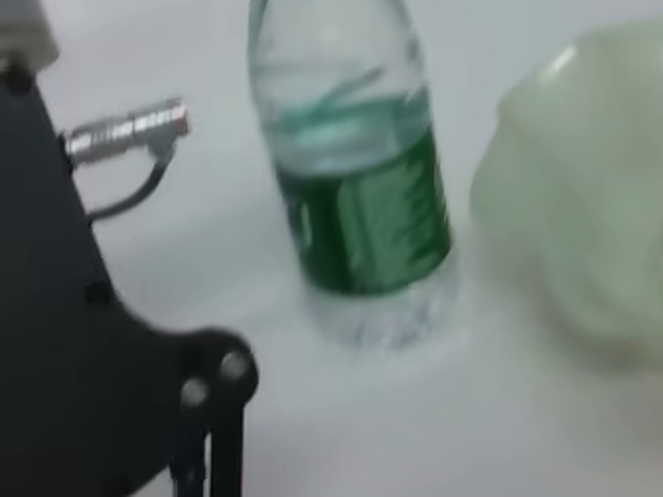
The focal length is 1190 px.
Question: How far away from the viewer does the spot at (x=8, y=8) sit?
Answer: 25.0 centimeters

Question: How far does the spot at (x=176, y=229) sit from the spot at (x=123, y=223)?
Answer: 2.9 centimeters

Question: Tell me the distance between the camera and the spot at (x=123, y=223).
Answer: 55.4 centimeters

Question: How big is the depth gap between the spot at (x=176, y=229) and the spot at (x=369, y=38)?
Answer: 15.8 centimeters

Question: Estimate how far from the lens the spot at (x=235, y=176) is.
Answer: 56.6 centimeters

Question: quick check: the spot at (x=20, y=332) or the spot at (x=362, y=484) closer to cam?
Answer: the spot at (x=20, y=332)

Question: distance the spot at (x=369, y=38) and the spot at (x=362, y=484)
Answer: 14.5 centimeters

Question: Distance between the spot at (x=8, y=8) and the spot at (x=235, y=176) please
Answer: 31.7 centimeters

